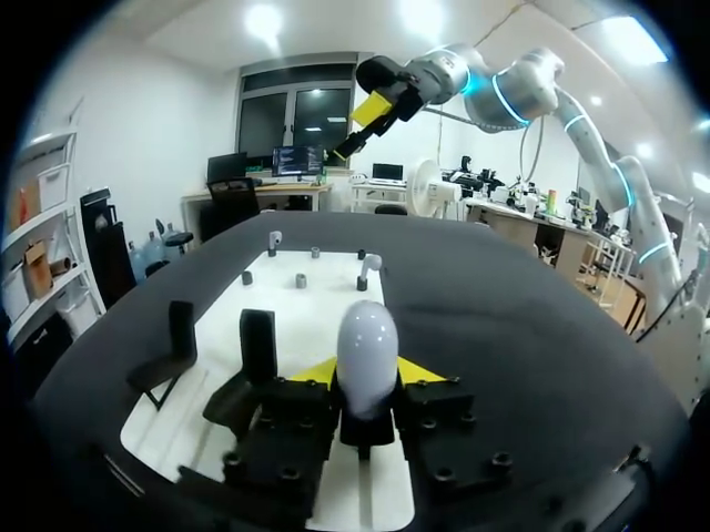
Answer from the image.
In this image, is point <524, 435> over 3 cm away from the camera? Yes.
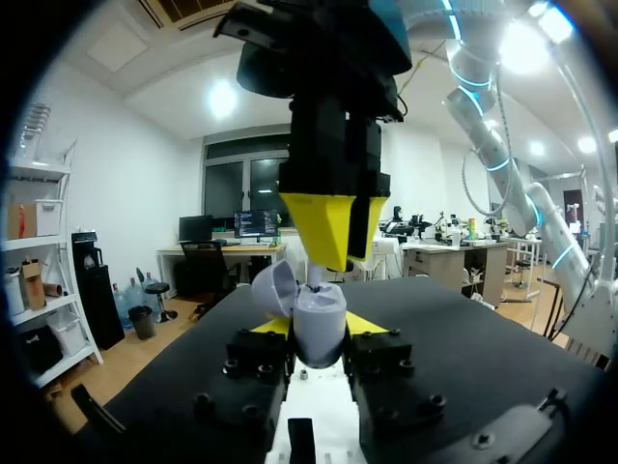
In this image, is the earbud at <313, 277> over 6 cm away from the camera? Yes.
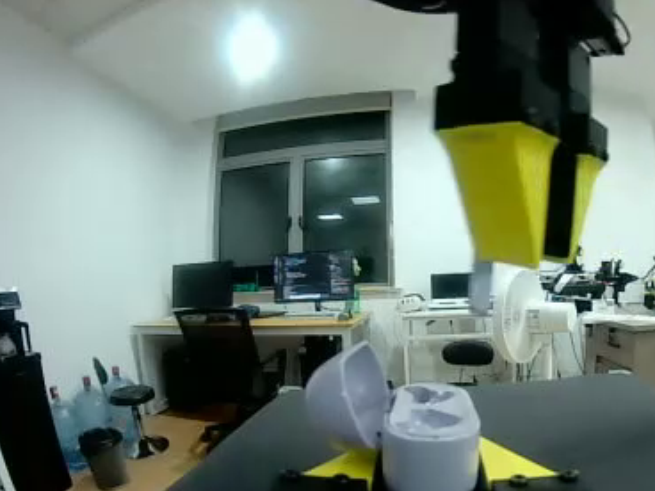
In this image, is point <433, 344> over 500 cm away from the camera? No.
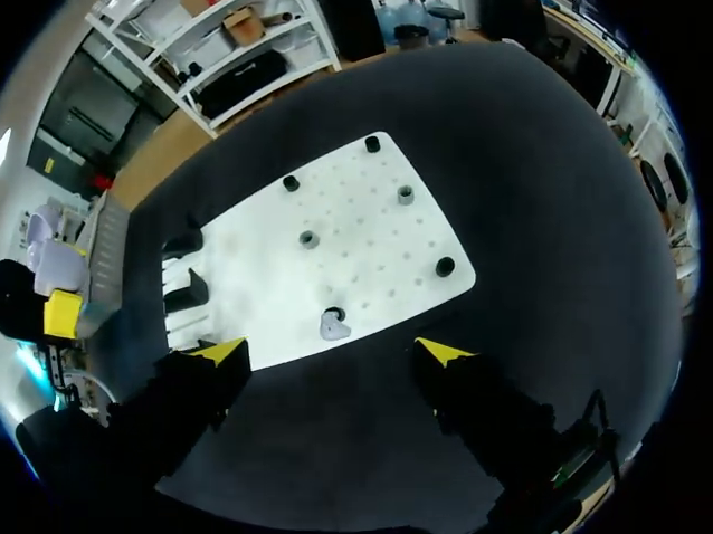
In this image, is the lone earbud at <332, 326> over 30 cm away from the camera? No.
